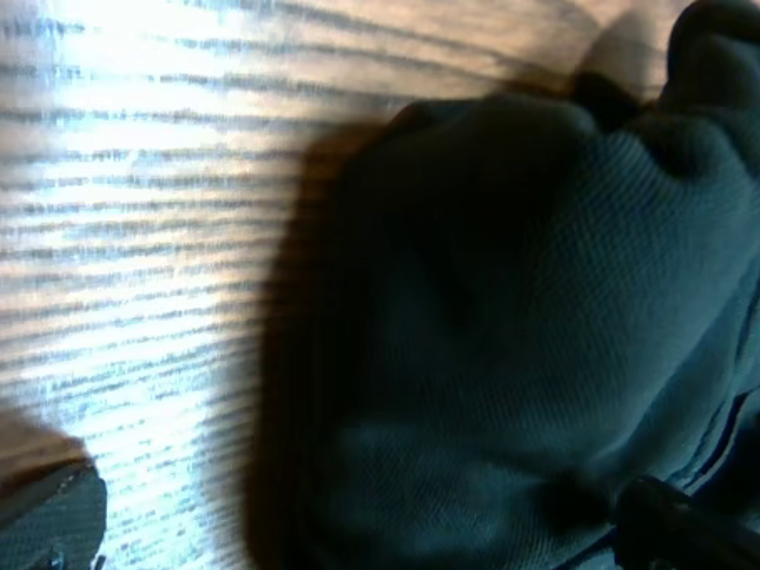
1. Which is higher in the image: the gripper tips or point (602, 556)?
In the image, the gripper tips appear higher than point (602, 556).
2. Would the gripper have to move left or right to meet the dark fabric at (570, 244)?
Easy: right.
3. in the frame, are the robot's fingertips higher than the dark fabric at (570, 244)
No.
